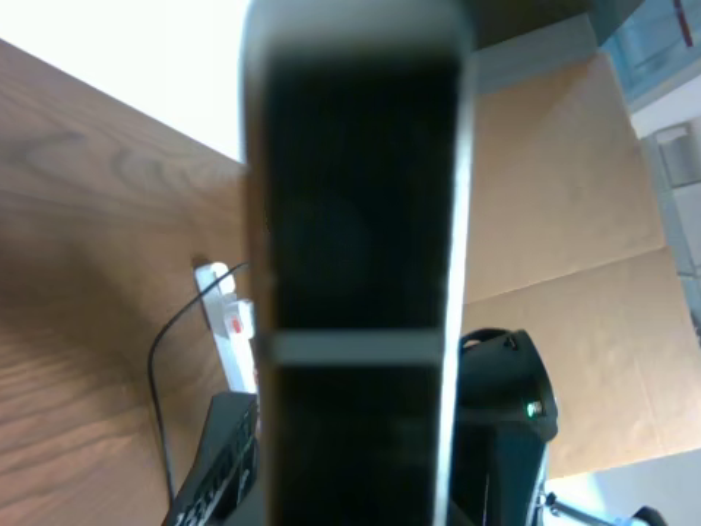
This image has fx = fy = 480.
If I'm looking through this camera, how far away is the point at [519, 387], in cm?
25.9
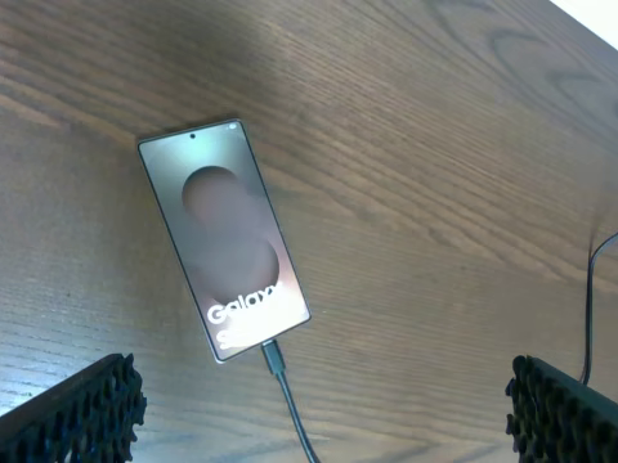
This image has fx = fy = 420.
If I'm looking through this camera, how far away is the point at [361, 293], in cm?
35.5
